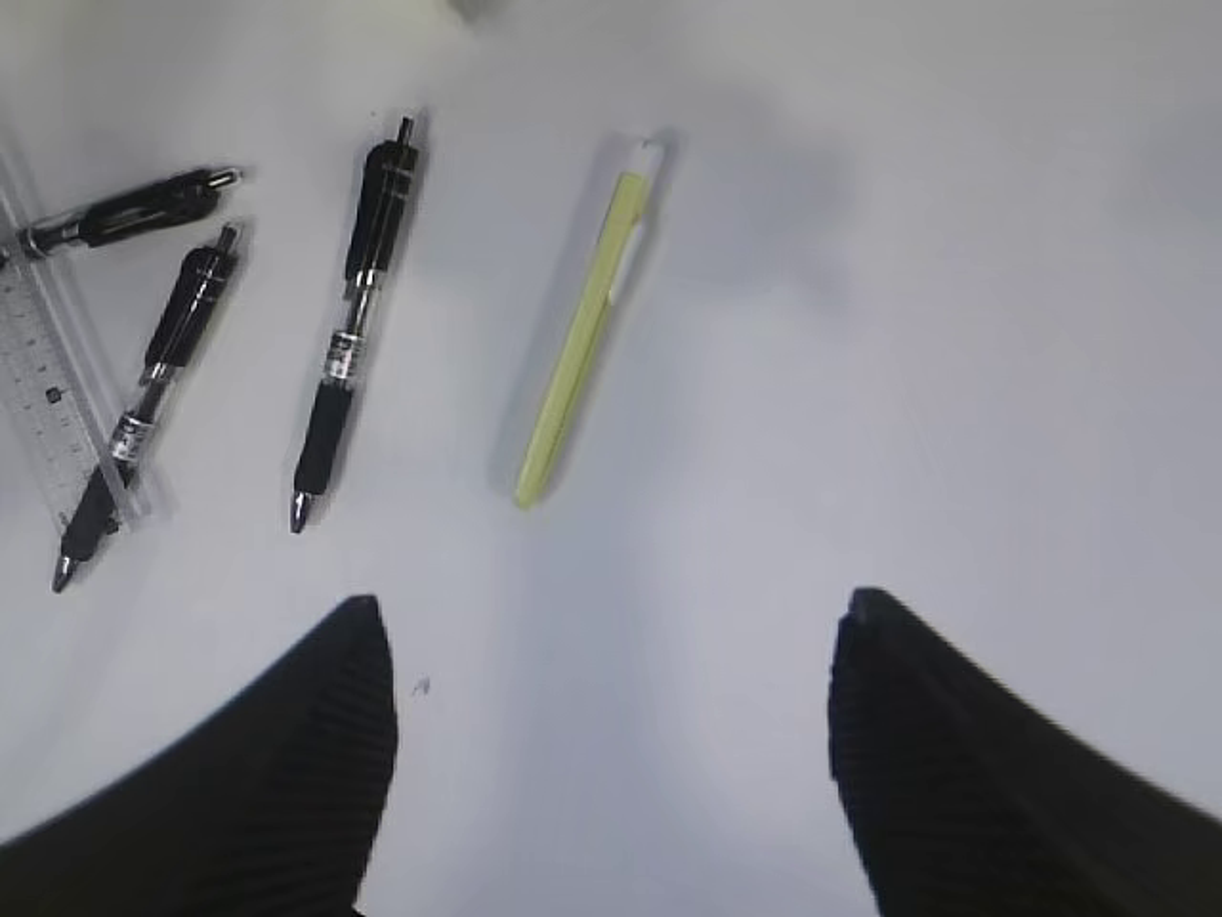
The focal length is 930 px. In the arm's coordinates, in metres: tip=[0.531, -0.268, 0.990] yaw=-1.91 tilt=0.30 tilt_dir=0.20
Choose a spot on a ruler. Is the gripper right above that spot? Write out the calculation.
Ruler: pixel (44, 392)
Spot straight below the gripper: (685, 396)
Error right in the picture ≈ -0.232 m
Error up in the picture ≈ -0.002 m
Picture right, in the arm's axes = (cos(yaw), sin(yaw)) = (cos(-1.91), sin(-1.91)) = (-0.333, -0.943)
Picture up, in the arm's axes = (-sin(yaw), cos(yaw)) = (0.943, -0.333)
Move = error right × picture right + error up × picture up = -0.232 × (-0.333, -0.943) + (-0.002) × (0.943, -0.333) = (0.075, 0.219) m
Target = tip + move = (0.531, -0.268) + (0.075, 0.219) = (0.606, -0.049) m
Distance to move = √(0.075² + 0.219²) = 0.231 m
Lined up (within 0.02 m)? 0.231 ≥ 0.02, so no
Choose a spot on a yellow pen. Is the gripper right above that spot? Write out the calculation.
Yellow pen: pixel (621, 234)
Spot straight below the gripper: (685, 396)
Error right in the picture ≈ -0.021 m
Error up in the picture ≈ 0.053 m
Picture right, in the arm's axes = (cos(yaw), sin(yaw)) = (cos(-1.91), sin(-1.91)) = (-0.333, -0.943)
Picture up, in the arm's axes = (-sin(yaw), cos(yaw)) = (0.943, -0.333)
Move = error right × picture right + error up × picture up = -0.021 × (-0.333, -0.943) + 0.053 × (0.943, -0.333) = (0.057, 0.002) m
Target = tip + move = (0.531, -0.268) + (0.057, 0.002) = (0.588, -0.266) m
Distance to move = √(0.057² + 0.002²) = 0.057 m
Lined up (within 0.02 m)? 0.057 ≥ 0.02, so no
